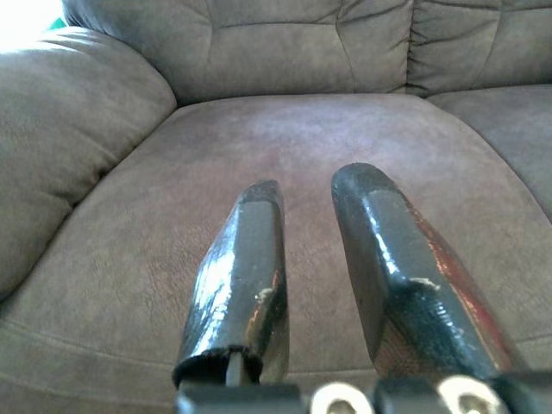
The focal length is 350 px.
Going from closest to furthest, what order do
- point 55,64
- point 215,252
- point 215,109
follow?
point 215,252, point 55,64, point 215,109

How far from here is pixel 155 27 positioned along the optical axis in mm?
606

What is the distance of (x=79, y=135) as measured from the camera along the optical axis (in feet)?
1.28

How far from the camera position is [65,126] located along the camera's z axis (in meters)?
0.38

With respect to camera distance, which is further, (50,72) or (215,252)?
(50,72)

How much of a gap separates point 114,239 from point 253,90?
416 millimetres

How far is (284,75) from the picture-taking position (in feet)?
2.05

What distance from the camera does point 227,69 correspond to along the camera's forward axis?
2.048 feet

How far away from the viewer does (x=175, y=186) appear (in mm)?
359

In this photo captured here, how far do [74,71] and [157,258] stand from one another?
323mm

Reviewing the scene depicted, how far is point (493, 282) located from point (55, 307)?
1.158 ft

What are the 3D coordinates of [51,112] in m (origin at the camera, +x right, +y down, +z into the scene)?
(-0.239, -0.097, 0.374)

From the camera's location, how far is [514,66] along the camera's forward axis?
0.62 meters

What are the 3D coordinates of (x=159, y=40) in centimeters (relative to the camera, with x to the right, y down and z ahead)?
(-20.1, -28.5, 61.3)

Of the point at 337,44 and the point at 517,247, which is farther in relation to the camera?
the point at 337,44

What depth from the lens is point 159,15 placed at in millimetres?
601

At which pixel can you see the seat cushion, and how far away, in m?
[301,128], 0.444 m

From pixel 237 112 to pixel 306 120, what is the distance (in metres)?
0.12
